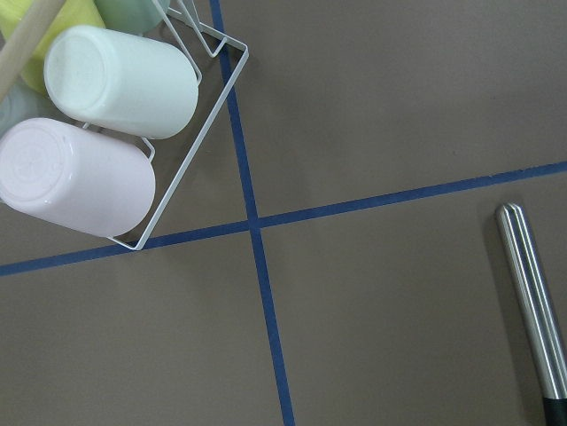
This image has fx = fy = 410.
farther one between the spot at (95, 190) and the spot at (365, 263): The spot at (365, 263)
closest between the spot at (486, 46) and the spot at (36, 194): The spot at (36, 194)
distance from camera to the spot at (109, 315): 38.1 cm
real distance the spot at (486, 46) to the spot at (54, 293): 48.7 cm
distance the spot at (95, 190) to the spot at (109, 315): 17.2 cm
